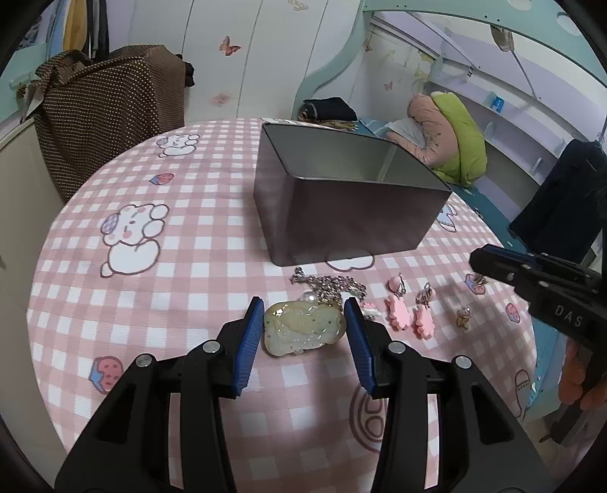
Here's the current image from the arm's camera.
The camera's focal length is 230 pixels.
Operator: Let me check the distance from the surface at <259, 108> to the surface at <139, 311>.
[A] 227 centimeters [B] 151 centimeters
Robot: B
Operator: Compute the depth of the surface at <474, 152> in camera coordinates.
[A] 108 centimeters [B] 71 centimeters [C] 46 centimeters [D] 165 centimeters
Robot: A
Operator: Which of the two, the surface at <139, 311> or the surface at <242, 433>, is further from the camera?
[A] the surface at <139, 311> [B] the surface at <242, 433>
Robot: A
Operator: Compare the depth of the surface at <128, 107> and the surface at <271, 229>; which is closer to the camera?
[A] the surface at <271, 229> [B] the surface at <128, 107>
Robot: A
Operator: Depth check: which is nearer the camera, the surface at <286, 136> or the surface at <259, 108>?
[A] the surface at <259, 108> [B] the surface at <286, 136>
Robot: B
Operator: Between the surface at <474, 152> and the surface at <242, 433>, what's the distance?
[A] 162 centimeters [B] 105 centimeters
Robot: A
